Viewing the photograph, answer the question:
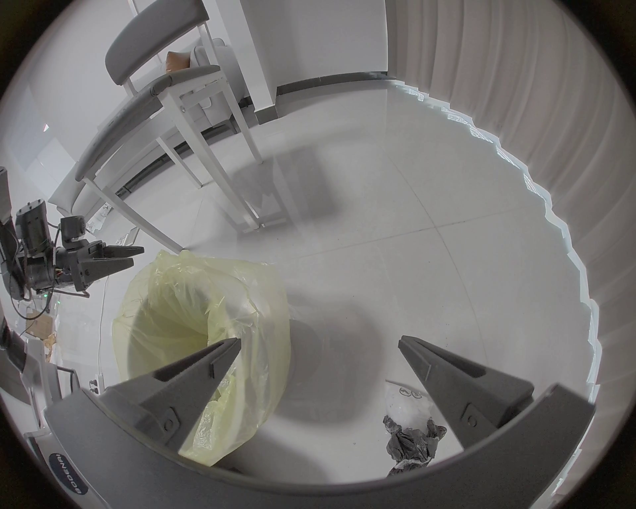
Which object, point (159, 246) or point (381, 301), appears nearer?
point (381, 301)

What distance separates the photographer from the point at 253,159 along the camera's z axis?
28.37 inches

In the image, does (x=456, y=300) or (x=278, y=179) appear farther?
(x=278, y=179)

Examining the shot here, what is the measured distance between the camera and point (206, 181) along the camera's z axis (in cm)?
72.7

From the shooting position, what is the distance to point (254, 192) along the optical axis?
601mm

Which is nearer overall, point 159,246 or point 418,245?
point 418,245

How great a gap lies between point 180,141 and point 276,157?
84.9 cm

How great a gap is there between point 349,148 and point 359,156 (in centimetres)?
7.5

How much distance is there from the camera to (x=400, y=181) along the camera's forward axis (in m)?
0.506

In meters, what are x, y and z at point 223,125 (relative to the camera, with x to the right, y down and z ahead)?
(-0.727, -1.003, 1.032)

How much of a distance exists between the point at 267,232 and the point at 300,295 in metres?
0.220

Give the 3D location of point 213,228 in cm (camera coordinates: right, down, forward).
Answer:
(-37.3, -9.6, 55.7)

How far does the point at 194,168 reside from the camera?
2.751 feet

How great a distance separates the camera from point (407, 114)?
2.449 feet

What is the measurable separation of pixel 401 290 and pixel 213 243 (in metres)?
0.576

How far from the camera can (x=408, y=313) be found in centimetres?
33.6

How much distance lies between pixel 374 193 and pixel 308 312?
393 mm

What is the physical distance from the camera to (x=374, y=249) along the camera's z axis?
0.418 meters

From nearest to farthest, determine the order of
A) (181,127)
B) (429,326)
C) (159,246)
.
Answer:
(181,127), (429,326), (159,246)

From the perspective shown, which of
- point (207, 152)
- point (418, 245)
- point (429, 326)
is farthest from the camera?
point (418, 245)

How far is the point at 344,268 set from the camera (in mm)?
409

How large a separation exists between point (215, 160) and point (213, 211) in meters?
0.352

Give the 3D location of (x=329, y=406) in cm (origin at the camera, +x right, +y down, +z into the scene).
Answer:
(2.5, 30.8, 28.0)
